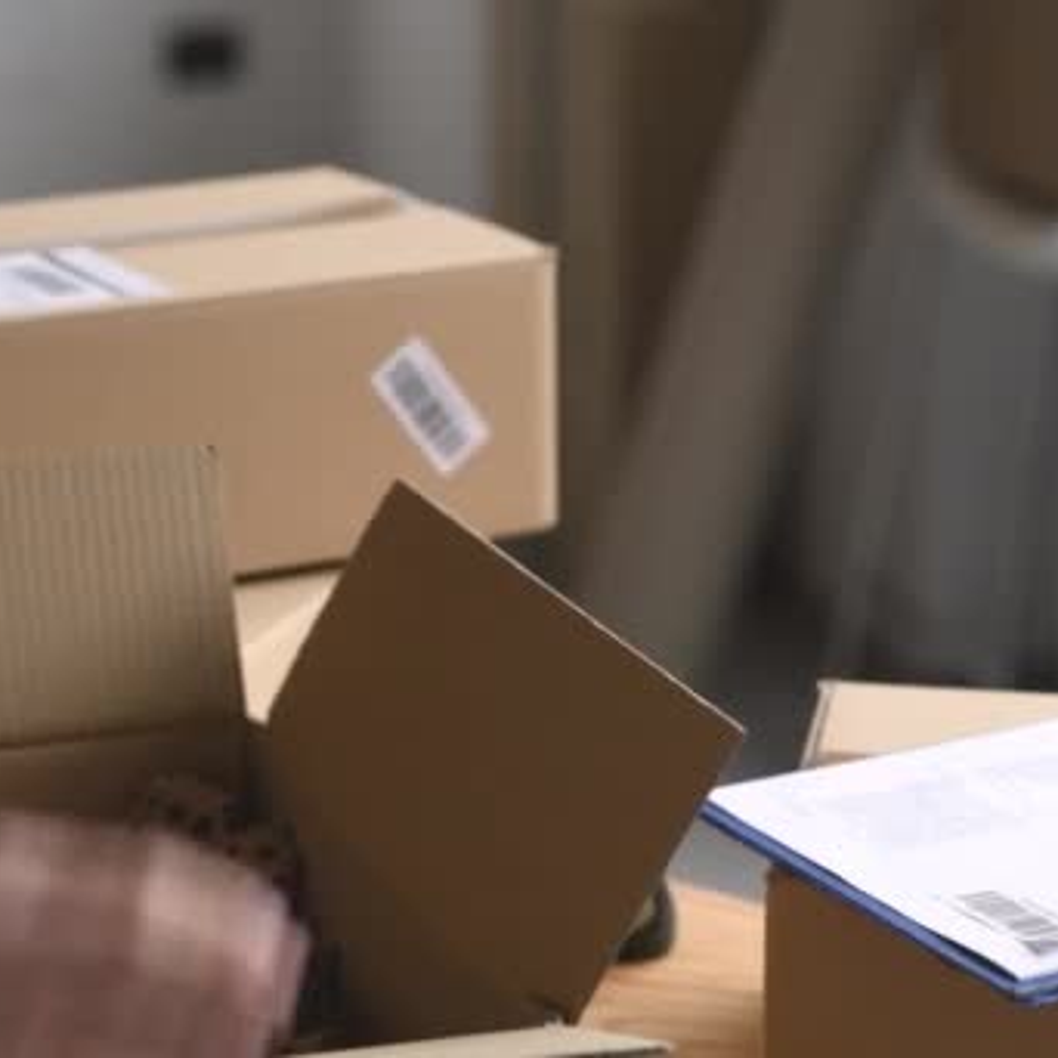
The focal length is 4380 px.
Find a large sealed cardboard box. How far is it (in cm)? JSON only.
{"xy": [140, 351], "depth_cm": 174.2}
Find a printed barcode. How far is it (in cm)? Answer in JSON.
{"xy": [431, 406], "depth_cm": 179.6}
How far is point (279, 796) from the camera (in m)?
1.61
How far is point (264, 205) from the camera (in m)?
1.89
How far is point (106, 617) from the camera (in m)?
1.60
